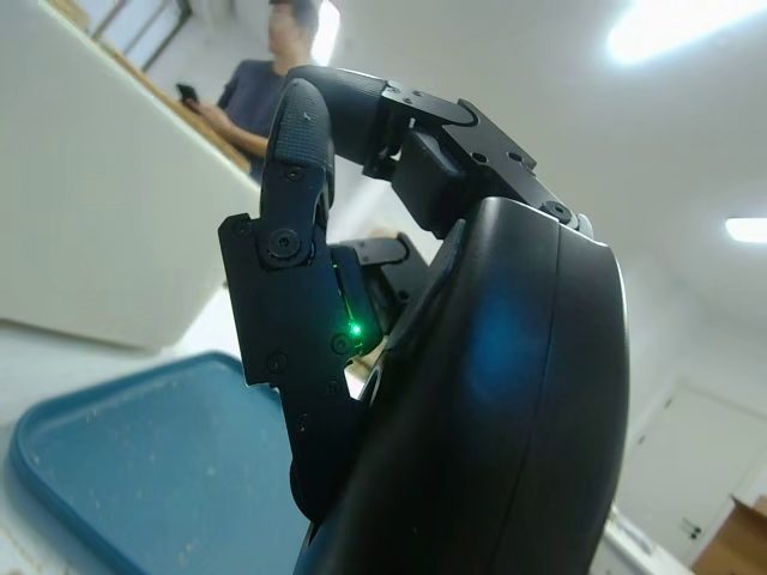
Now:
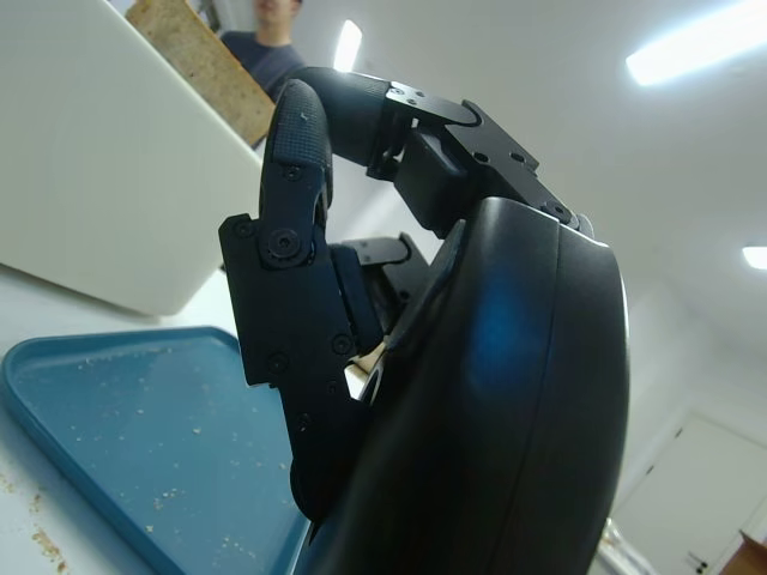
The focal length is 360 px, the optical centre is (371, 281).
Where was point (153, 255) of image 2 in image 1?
[150, 291]
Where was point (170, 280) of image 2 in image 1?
[169, 312]
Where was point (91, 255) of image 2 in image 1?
[87, 299]
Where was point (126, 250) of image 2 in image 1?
[122, 289]
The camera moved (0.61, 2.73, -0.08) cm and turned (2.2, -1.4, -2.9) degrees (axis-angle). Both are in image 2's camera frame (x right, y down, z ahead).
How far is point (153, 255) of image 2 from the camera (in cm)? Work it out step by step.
In image 1: (150, 291)
Lens distortion: small
Without the rotation = (150, 291) rotated by (-2.2, 1.4, 2.9) degrees = (161, 294)
Shift in y = 294 - 255 = 39 px
Pixels from centre = 294 - 281 = 13 px
Depth = (focal length · move down - pixels from centre · move ahead) / shift = (360 · 2.73 - 13 · (-0.08)) / 39 = (982.8 - (-1.04)) / 39 = 983.84 / 39 = 25.2 cm
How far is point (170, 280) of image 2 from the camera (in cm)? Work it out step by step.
In image 1: (169, 312)
Lens distortion: small
Without the rotation = (169, 312) rotated by (-2.2, 1.4, 2.9) degrees = (178, 316)
Shift in y = 316 - 280 = 36 px
Pixels from centre = 316 - 281 = 35 px
Depth = (focal length · move down - pixels from centre · move ahead) / shift = (360 · 2.73 - 35 · (-0.08)) / 36 = (982.8 - (-2.8)) / 36 = 985.6 / 36 = 27.4 cm
